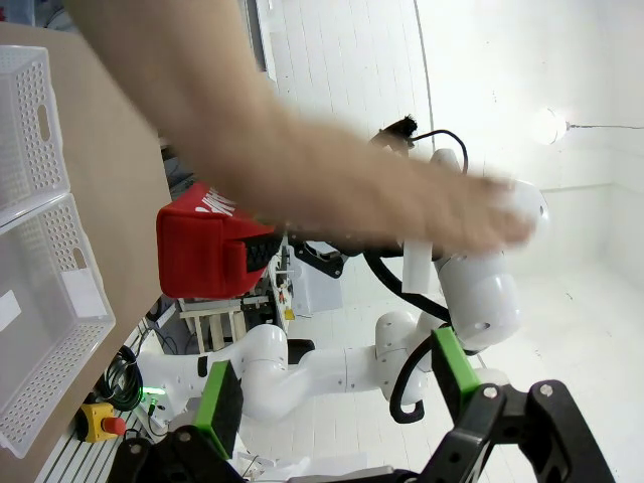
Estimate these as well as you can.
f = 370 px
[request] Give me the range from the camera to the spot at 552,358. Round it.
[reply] 325 cm.
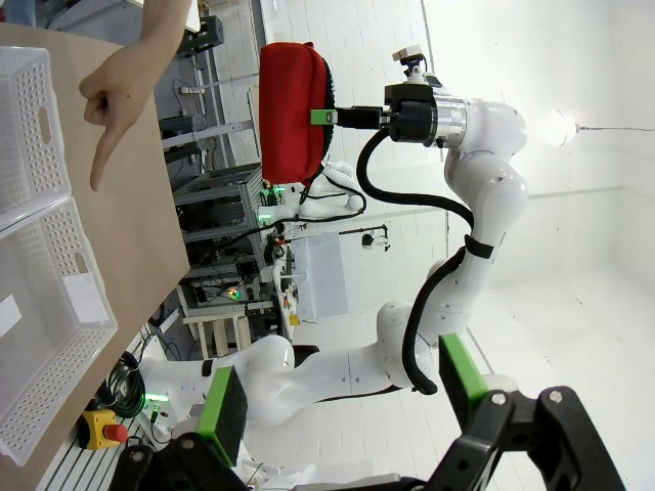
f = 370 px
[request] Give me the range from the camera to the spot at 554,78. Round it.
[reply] 368 cm.
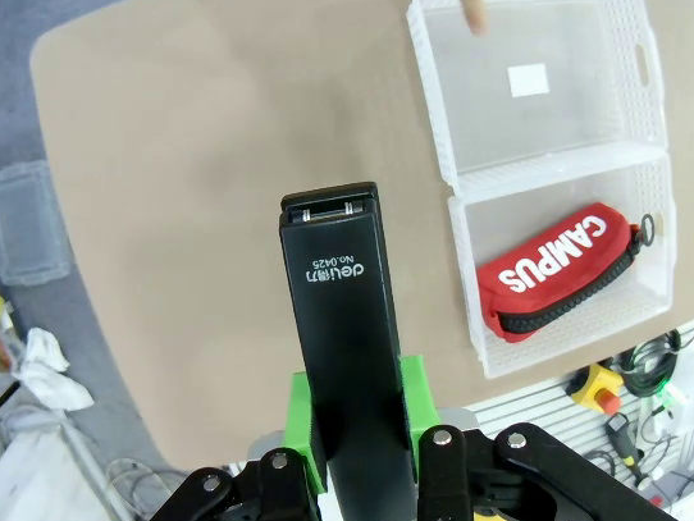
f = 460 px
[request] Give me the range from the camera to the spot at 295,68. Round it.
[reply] 46 cm.
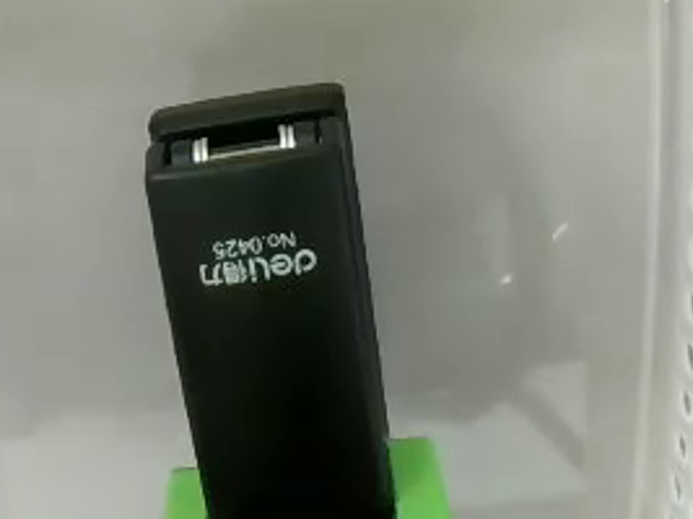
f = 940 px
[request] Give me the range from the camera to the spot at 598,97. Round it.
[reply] 18 cm.
